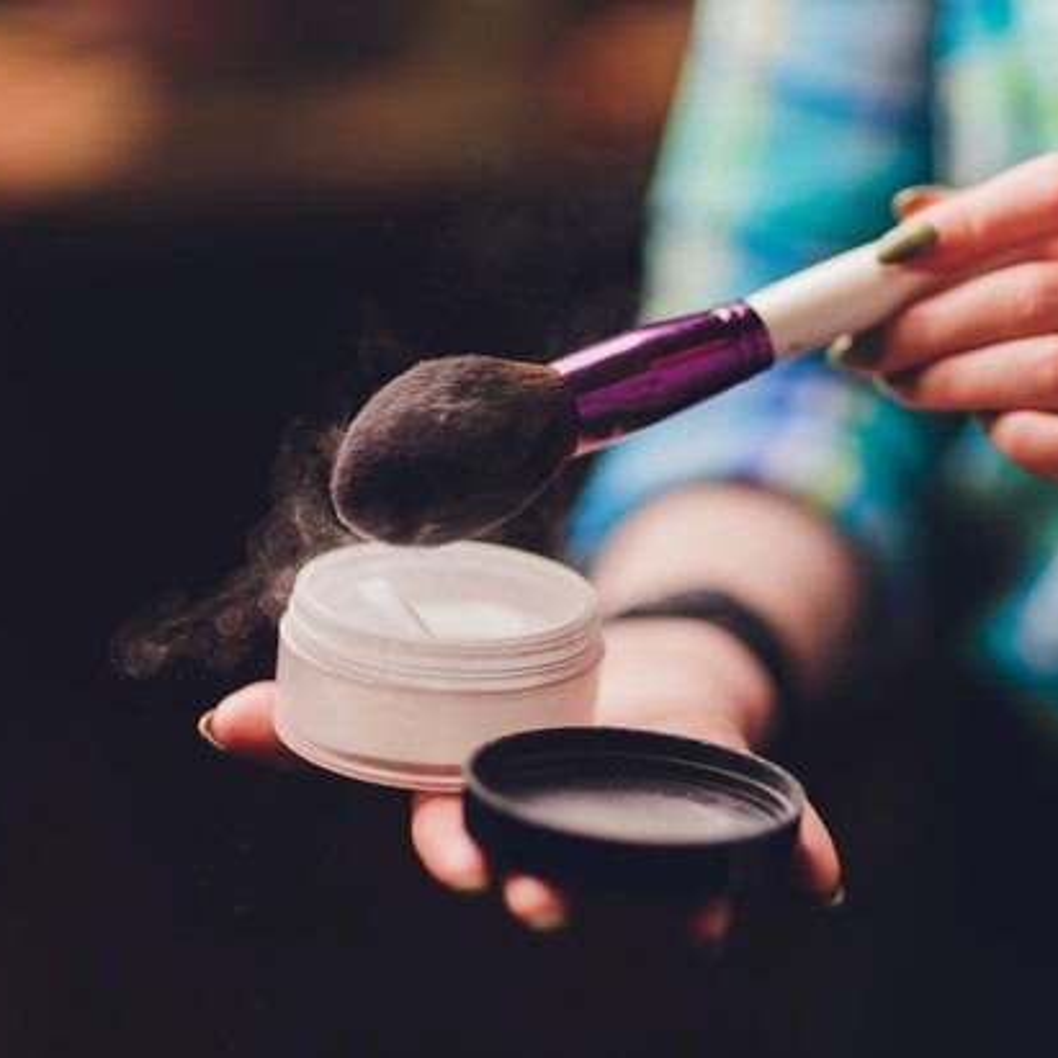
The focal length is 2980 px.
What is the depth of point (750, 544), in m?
0.76
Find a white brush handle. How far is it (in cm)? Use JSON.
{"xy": [894, 287], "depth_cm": 63.6}
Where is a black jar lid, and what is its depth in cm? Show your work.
Pixel: (631, 812)
Endpoints: (464, 794), (796, 827)
Apparent size = sqrt((796 - 464)**2 + (827 - 794)**2) = 334 px
Actual size ~ 6.4 cm
Depth = focal length * actual size / apparent size = 2980 * 6.4 / 334 = 57.1 cm
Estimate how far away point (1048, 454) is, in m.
0.65
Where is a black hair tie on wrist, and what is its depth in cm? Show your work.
Pixel: (734, 626)
Endpoints: (639, 603), (791, 668)
Apparent size = sqrt((791 - 639)**2 + (668 - 603)**2) = 165 px
Actual size ~ 3.8 cm
Depth = focal length * actual size / apparent size = 2980 * 3.8 / 165 = 68.6 cm
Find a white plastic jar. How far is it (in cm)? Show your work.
Pixel: (431, 657)
Endpoints: (279, 686), (601, 626)
Apparent size = sqrt((601 - 279)**2 + (686 - 626)**2) = 328 px
Actual size ~ 6.4 cm
Depth = focal length * actual size / apparent size = 2980 * 6.4 / 328 = 58.1 cm
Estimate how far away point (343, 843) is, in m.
0.60
